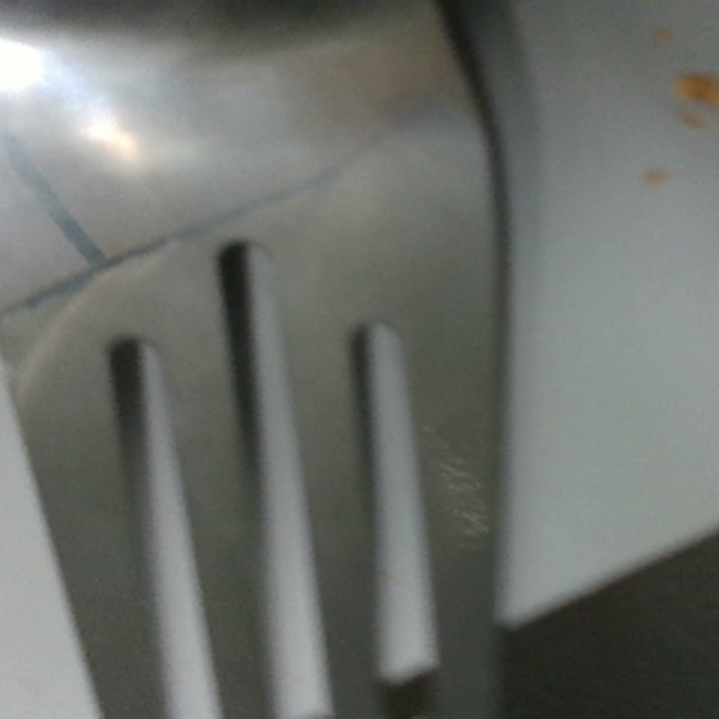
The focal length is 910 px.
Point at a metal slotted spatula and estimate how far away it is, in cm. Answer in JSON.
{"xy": [238, 196], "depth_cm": 7.4}
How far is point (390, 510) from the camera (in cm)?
8.9
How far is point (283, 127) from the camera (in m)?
0.072
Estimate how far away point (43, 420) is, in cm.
8.2
